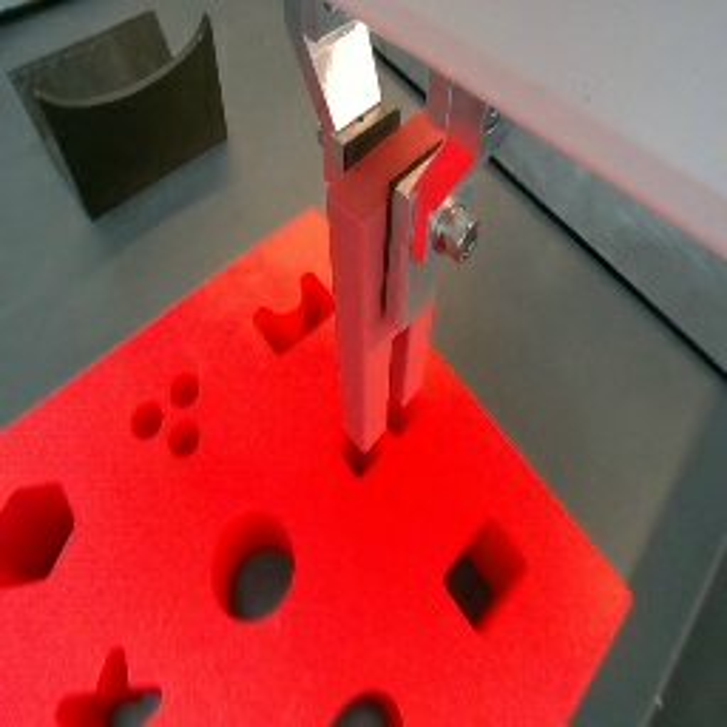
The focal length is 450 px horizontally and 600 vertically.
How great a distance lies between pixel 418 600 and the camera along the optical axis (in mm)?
188

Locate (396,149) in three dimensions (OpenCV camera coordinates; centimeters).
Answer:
(1.2, -4.7, 12.8)

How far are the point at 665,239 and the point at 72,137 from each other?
1.360 feet

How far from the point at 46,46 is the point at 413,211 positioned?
0.460 metres

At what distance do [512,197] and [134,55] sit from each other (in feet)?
1.089

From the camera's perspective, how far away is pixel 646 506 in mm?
265

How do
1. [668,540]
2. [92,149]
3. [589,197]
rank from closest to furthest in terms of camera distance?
1. [668,540]
2. [92,149]
3. [589,197]

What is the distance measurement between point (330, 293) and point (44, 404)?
14.8cm

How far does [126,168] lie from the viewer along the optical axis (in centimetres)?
32.6

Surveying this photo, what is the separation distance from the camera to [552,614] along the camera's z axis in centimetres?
18.9

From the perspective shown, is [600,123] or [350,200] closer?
[600,123]

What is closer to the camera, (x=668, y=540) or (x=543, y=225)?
(x=668, y=540)

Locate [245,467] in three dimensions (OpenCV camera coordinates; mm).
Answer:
(-51, 35, 206)

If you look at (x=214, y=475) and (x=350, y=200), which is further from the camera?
(x=214, y=475)

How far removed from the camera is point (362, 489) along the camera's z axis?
0.675 ft

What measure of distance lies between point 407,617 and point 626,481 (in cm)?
17.0

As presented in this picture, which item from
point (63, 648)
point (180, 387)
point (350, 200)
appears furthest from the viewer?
point (180, 387)

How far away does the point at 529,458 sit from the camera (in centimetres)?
27.2

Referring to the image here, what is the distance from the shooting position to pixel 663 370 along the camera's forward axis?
1.003ft

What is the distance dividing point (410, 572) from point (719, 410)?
248 millimetres

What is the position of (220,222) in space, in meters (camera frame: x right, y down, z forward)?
(-0.102, -0.081, 0.334)

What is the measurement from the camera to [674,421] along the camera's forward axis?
29.0cm

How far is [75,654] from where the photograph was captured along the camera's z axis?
0.171 m
